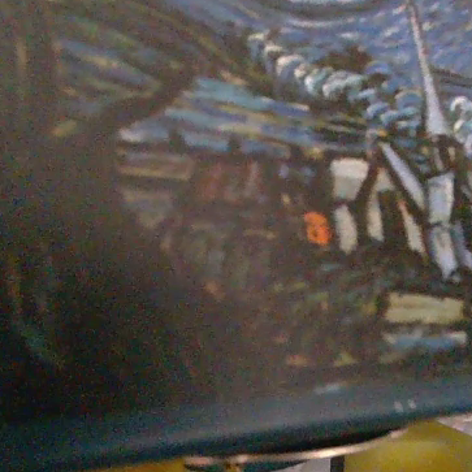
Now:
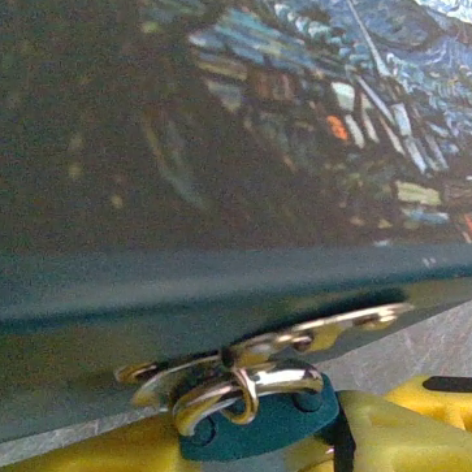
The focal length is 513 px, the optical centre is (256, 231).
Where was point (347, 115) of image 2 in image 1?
moved
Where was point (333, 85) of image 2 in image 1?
moved
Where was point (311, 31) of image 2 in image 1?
moved
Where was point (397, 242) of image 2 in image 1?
moved
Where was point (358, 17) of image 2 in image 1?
moved
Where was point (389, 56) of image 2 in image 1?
moved
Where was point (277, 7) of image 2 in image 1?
moved
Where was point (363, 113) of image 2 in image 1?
moved
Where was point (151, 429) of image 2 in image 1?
on the gripper
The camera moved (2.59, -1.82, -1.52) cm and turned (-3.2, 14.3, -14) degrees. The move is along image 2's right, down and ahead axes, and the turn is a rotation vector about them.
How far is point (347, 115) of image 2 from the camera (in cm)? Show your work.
Same point in image 1: it moved, so can't triangulate
Estimated depth ≈ 6.4 cm
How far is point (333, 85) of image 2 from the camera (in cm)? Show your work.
Same point in image 1: it moved, so can't triangulate
Estimated depth ≈ 6.5 cm
